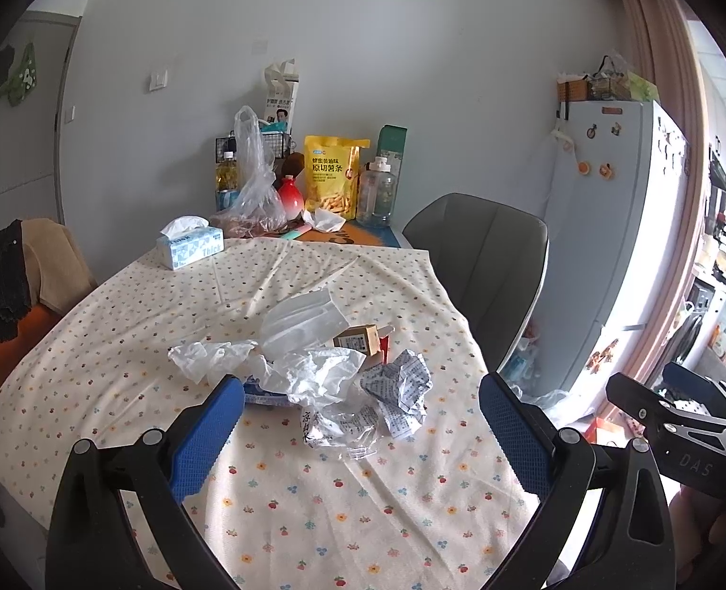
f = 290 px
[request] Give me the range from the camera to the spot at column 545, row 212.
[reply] around 43.9 in
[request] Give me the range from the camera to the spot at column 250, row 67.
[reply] around 32.6 in
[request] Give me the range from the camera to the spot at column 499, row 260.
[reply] around 30.3 in
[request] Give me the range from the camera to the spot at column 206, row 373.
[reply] around 10.3 in
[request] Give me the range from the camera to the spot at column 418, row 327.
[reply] around 16.6 in
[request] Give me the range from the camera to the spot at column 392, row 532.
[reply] around 6.5 in
